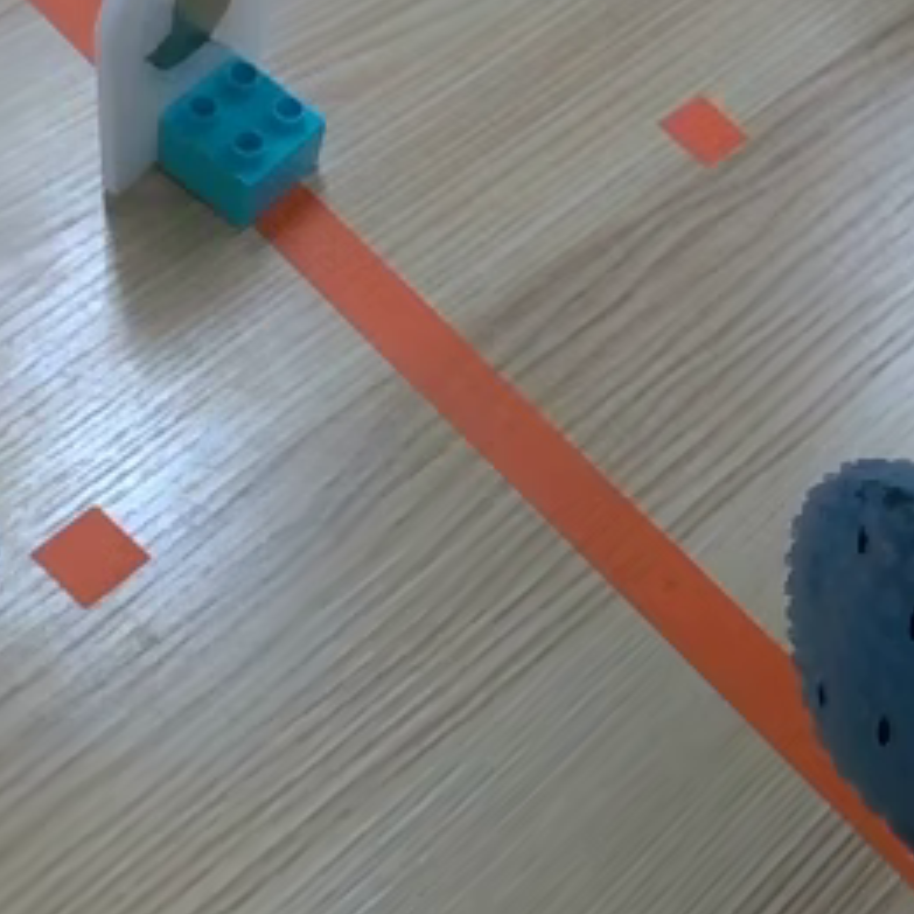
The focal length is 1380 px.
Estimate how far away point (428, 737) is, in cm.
30.6
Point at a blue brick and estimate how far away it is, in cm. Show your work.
Pixel: (243, 141)
Edge pixels: (179, 95), (297, 183)
Span in the image = sqrt((297 - 179)^2 + (183 - 95)^2) = 147 px
Physical span ≈ 3.8 cm
Depth = focal length * physical span / span in the image = 1380 * 3.8 / 147 = 35.7 cm
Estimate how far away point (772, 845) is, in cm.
29.9
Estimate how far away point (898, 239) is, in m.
0.38
